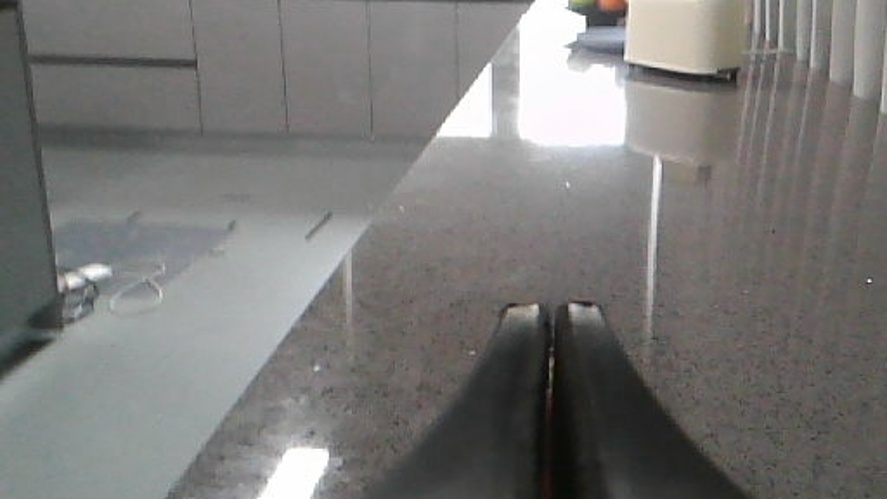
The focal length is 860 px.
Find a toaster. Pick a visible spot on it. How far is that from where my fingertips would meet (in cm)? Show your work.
Where the fingertips would meet: at (554, 363), depth: about 12.0 cm
Toaster: at (688, 30), depth: about 156.3 cm
Ahead = object depth - fingertip depth = 156.3 - 12.0 = 144.3 cm
Right of the fingertips: about 24.6 cm
Down from the fingertips: about -24.8 cm
Total distance = sqrt(ahead^2 + right^2 + down^2) = sqrt(144.3^2 + 24.6^2 + (-24.8)^2) = 148.5 cm
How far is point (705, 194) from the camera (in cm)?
90.4
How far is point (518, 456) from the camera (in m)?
0.079
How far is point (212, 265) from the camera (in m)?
2.934
